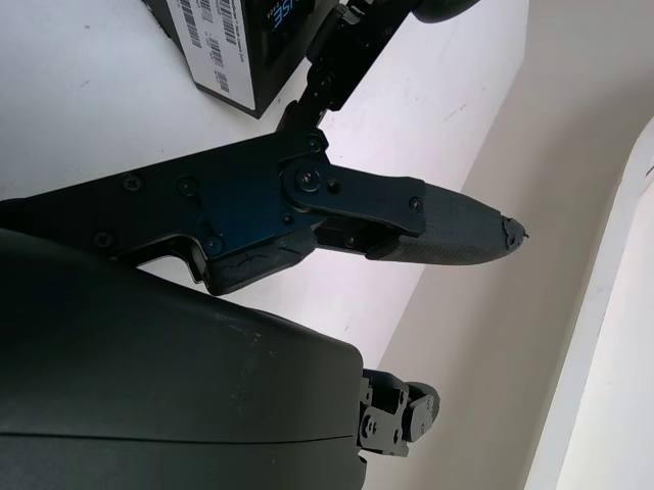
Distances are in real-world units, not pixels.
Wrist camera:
distance between the spot at 416,39 and the spot at 93,55: 34 cm
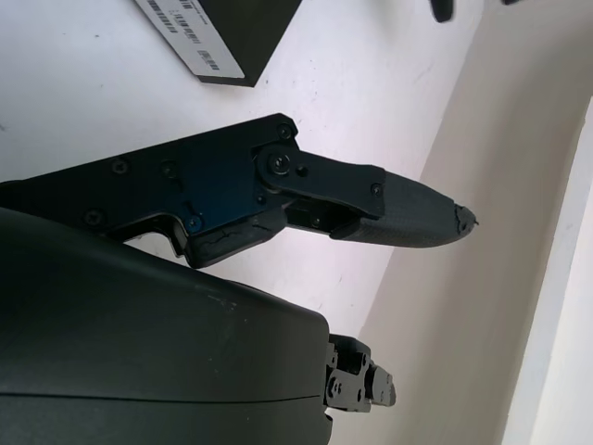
distance between the spot at 499,390 and the spot at 315,82: 67 cm
